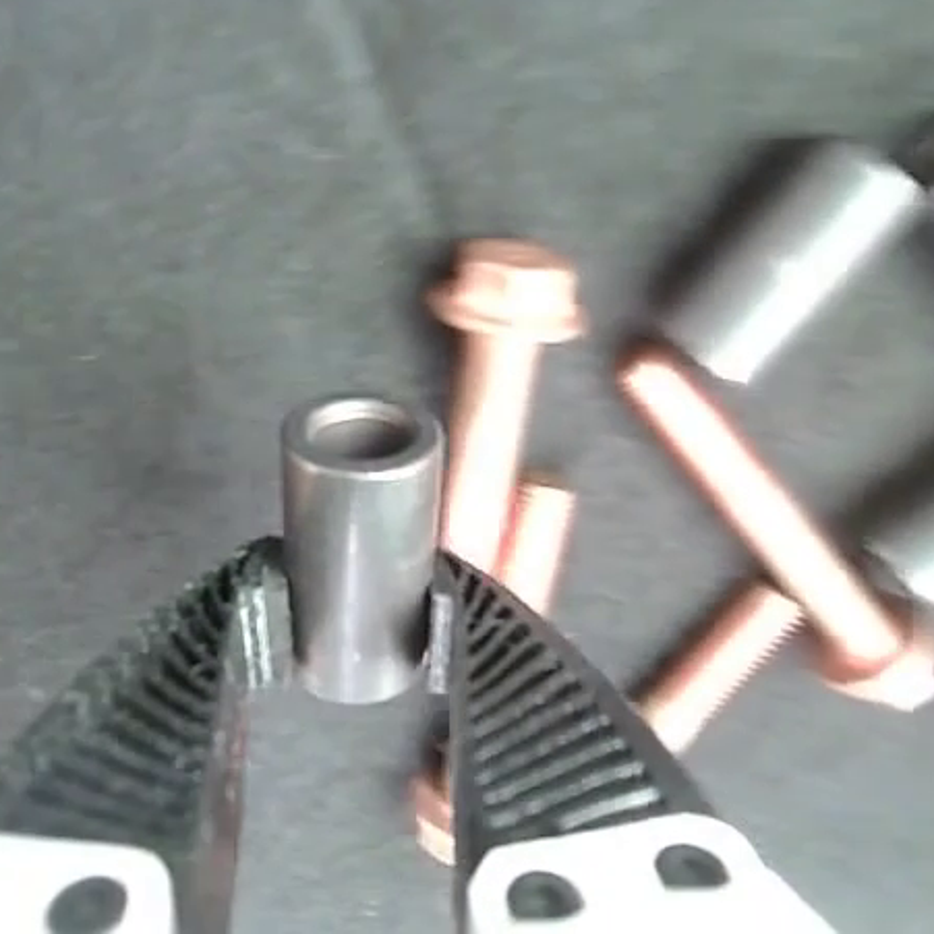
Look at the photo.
**Question:** The grey sleeve @ (x=359, y=495): how wide (cm)? Roughly is fine. Just the number.
**Answer:** 2

**Question:** Next: overall length of the grey sleeve @ (x=359, y=495). In cm, please. Roughly is fine. Just the number.
**Answer:** 4

**Question:** What distance separates the black table @ (x=34, y=212) from the camera (cm)? Roughly is fine. Just the number.
**Answer:** 15

**Question:** i need the depth for the grey sleeve @ (x=359, y=495)
In cm, please. Roughly is fine. Just the number.
**Answer:** 11

